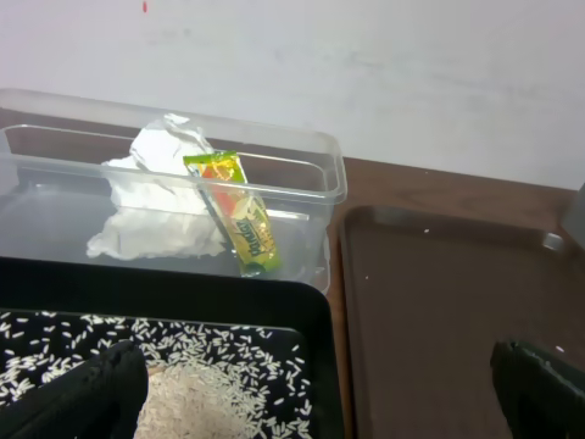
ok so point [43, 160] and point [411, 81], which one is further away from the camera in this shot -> point [411, 81]
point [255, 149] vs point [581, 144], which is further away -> point [581, 144]
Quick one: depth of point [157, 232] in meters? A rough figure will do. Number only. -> 0.31
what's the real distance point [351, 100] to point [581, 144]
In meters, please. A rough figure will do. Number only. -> 0.38
